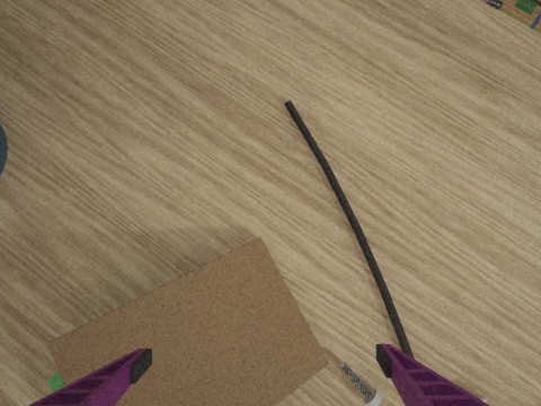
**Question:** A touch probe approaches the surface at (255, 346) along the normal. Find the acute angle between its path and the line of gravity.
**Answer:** 19°.

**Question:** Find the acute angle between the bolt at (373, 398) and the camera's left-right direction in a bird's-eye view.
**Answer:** 48°.

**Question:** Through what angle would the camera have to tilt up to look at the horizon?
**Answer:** 78°.

